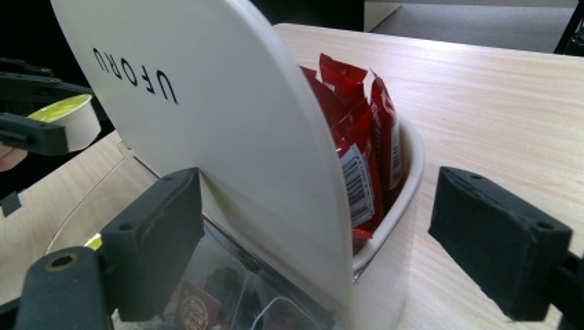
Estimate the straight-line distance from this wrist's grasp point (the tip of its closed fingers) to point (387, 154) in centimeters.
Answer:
2.8

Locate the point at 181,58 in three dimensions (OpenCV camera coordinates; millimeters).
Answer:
(-23, -22, 62)

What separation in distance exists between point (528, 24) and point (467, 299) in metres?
1.71

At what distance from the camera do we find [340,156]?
0.09 m

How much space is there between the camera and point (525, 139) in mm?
263

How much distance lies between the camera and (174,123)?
0.09 metres

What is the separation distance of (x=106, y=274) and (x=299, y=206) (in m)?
0.04

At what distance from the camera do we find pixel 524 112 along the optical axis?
11.22 inches

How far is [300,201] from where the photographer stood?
0.230 feet

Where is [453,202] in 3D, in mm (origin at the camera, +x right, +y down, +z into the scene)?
(46, 11, 84)

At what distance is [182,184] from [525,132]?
1.005ft

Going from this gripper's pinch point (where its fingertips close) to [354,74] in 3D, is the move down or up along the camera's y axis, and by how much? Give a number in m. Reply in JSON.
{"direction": "up", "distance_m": 0.040}

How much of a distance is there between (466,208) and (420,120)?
0.840 feet

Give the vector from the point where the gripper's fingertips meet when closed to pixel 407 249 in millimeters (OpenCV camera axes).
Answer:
(41, 30, 17)

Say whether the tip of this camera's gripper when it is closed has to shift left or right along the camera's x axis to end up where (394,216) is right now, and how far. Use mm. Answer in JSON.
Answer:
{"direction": "right", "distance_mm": 23}

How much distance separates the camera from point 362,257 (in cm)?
8.4

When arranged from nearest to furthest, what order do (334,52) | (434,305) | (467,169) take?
(434,305) < (467,169) < (334,52)

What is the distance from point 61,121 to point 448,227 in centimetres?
25.0

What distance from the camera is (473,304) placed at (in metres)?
0.19

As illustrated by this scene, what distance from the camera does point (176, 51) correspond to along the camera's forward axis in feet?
0.20

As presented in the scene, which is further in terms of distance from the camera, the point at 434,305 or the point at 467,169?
the point at 467,169

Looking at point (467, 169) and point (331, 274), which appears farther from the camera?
point (467, 169)

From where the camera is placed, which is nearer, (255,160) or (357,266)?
(255,160)

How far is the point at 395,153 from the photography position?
108 mm

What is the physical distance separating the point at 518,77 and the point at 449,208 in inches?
12.82

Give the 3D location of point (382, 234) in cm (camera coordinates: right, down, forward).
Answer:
(2.7, 2.1, 8.8)

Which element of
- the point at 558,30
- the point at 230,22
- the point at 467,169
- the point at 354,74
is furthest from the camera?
the point at 558,30
